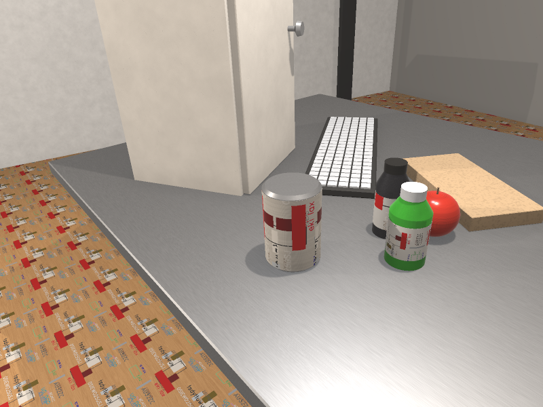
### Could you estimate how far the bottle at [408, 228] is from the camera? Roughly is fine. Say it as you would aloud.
forty-seven centimetres

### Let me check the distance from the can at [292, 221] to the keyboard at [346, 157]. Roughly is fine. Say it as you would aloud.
thirty-seven centimetres

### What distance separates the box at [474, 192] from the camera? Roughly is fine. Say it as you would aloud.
sixty-three centimetres

